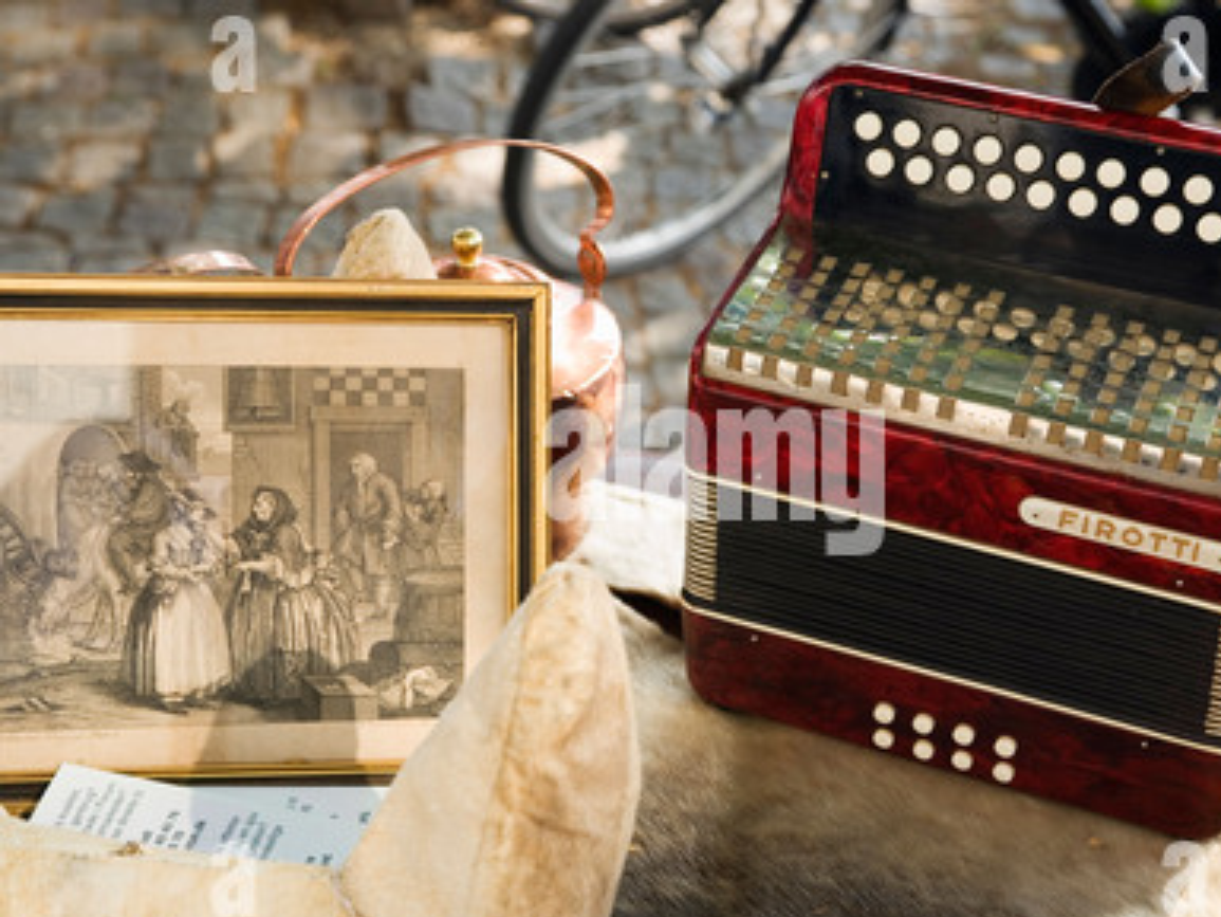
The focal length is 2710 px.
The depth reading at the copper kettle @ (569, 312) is 4.3 feet.
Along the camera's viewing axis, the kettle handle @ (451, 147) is 4.1 feet out.
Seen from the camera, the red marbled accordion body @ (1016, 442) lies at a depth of 3.8 feet.
